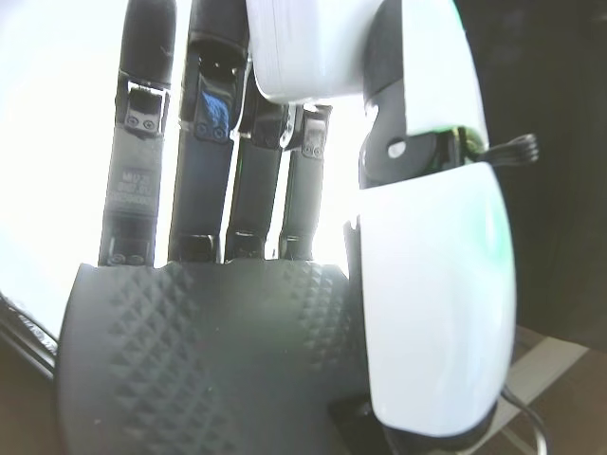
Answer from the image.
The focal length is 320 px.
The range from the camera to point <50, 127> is 33 cm.
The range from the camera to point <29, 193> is 34 cm.
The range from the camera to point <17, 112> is 31 cm.
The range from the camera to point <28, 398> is 41 cm.
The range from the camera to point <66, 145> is 34 cm.
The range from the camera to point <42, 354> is 43 cm.
